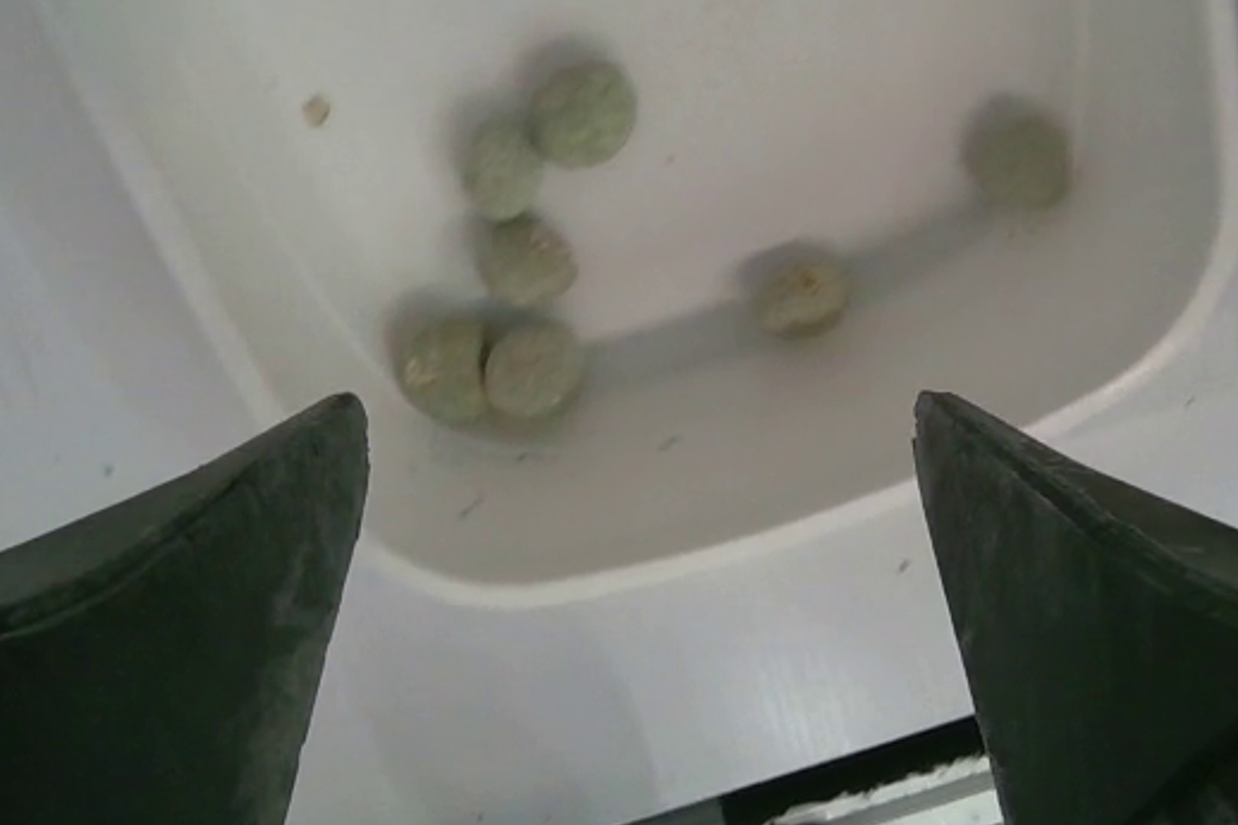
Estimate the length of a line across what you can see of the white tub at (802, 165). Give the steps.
Actual span ≈ 31.4 cm
Endpoints: (123, 165), (1229, 165)
Span in the image = 1229 - 123 = 1106 px
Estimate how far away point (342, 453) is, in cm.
13.7
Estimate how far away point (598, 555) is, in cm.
27.1
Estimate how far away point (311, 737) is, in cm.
36.1
